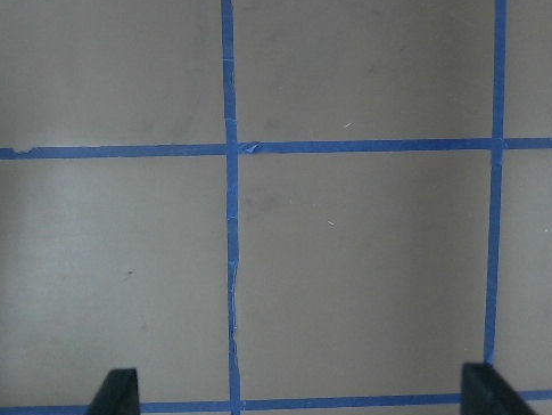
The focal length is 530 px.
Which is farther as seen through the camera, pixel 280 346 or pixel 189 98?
pixel 280 346

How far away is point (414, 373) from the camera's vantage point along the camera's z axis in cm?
50.4

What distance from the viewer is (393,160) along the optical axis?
47.0 cm

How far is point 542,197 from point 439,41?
0.17 meters

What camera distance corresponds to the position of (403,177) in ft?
1.55

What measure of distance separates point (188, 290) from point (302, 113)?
18.7 centimetres

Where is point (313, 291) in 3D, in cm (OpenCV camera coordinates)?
(3.4, 7.6, 48.5)

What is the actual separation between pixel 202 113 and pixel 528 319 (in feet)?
1.16

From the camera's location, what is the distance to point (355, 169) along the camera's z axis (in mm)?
469

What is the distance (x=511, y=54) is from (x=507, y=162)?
0.09 meters

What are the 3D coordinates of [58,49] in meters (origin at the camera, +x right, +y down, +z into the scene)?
(-0.184, -0.133, 0.436)

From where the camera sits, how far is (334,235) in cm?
47.8

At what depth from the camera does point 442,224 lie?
48.2 centimetres

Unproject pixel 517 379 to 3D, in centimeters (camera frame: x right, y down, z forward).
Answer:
(22.7, 16.1, 51.2)

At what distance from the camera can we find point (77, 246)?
1.524ft

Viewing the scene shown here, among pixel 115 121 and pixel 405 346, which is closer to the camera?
pixel 115 121

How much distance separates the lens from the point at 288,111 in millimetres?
457

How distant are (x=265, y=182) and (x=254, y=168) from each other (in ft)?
0.05

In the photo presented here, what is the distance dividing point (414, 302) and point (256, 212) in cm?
16.8

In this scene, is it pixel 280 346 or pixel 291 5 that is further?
pixel 280 346

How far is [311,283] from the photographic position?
19.04 inches
